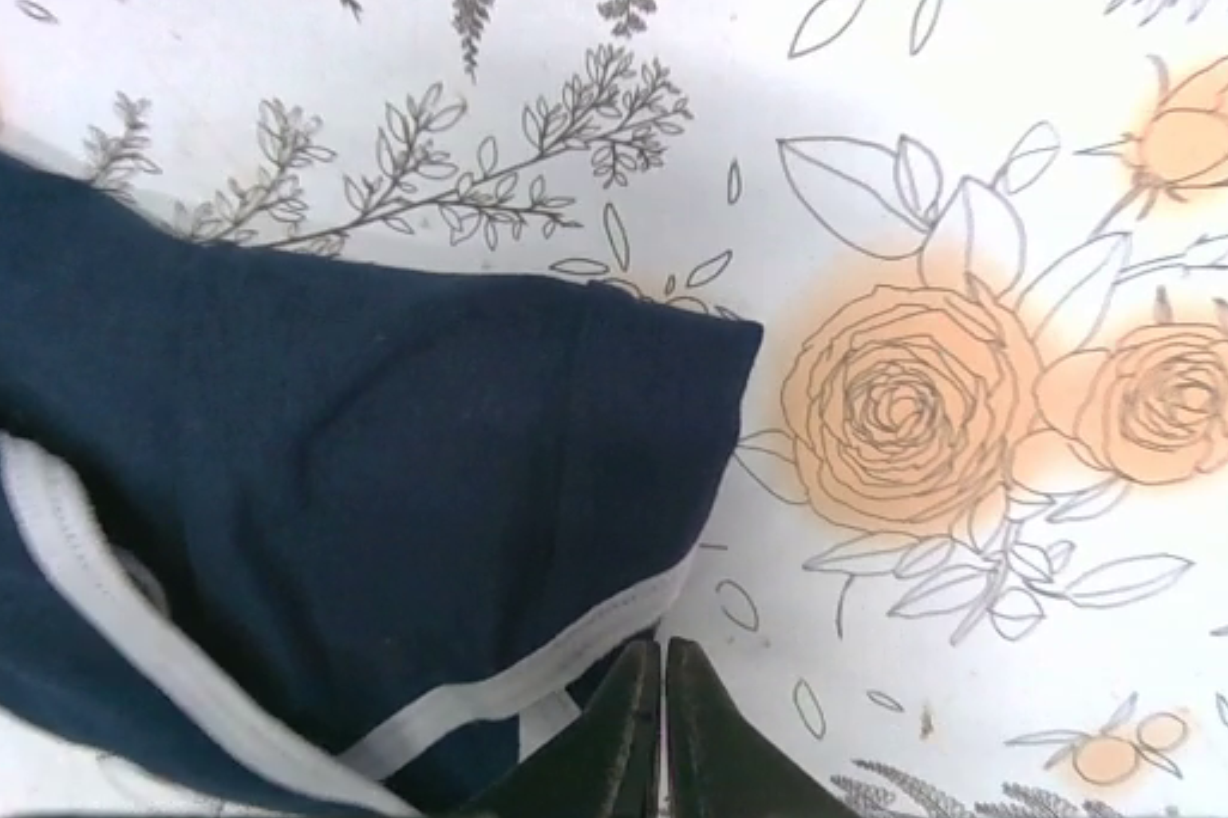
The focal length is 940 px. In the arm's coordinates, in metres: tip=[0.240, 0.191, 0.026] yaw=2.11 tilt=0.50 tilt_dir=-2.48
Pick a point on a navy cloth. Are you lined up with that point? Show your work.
Navy cloth: at (379, 474)
Going straight down, the gripper lands at: (670, 616)
Offset right in the picture ≈ -0.042 m
Offset up in the picture ≈ 0.031 m
Picture right, in the arm's axes = (cos(yaw), sin(yaw)) = (cos(2.11), sin(2.11)) = (-0.513, 0.858)
Picture up, in the arm's axes = (-sin(yaw), cos(yaw)) = (-0.858, -0.513)
Move = offset right × picture right + offset up × picture up = -0.042 × (-0.513, 0.858) + 0.031 × (-0.858, -0.513) = (-0.005, -0.052) m
Target = tip + move = (0.240, 0.191) + (-0.005, -0.052) = (0.235, 0.139) m
Length of the move = √((-0.005)² + (-0.052)²) = 0.052 m
Lined up (within 0.02 m)? 0.052 ≥ 0.02, so no
